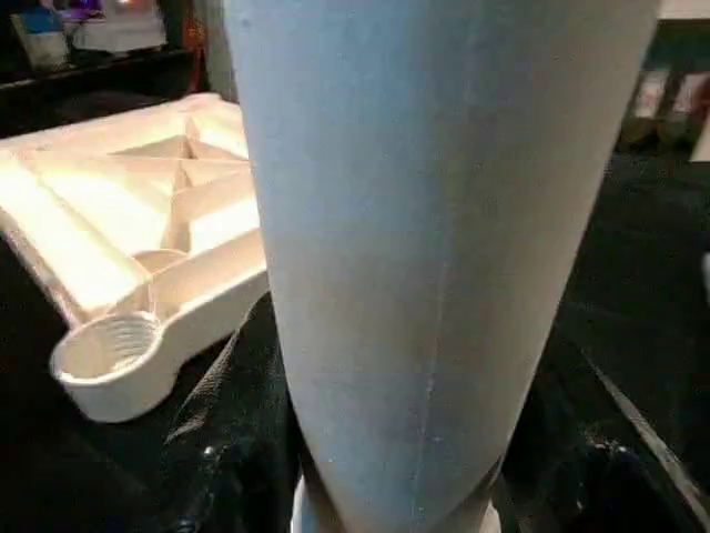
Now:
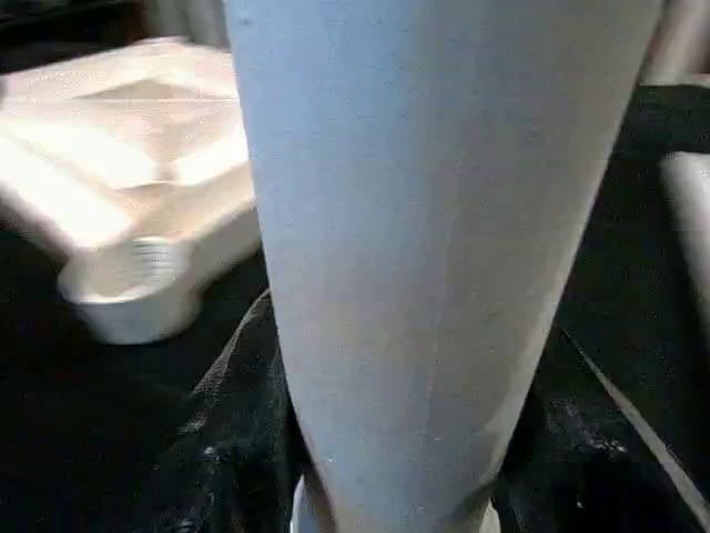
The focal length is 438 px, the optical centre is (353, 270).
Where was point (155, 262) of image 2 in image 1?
[141, 338]
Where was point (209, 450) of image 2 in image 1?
on the gripper
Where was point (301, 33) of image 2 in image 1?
moved
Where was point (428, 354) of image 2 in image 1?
moved
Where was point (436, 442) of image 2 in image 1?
moved
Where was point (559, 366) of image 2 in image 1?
on the gripper
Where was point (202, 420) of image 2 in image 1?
on the gripper
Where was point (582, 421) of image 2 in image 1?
on the gripper
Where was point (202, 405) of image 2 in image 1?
on the gripper
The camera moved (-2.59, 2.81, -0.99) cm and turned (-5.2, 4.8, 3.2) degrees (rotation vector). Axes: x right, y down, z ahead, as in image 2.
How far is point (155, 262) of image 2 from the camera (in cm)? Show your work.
In image 1: (141, 338)
Lens distortion: small
Corrected for the turn = (141, 338) rotated by (5.2, -4.8, -3.2) degrees = (100, 313)
Shift in x = 100 − 155 = -55 px
Pixels from centre = 100 − 353 = -253 px
Depth = (focal length × move right − pixels from centre × move ahead) ÷ shift = (438 × (-2.59) − (-253) × (-0.99)) ÷ (-55) = (-1134.42 − 250.47) ÷ (-55) = -1384.89 ÷ (-55) = 25.2 cm
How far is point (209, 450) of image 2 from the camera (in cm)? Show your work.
In image 1: it moves with the camera, so can't triangulate
Depth ≈ 5.6 cm
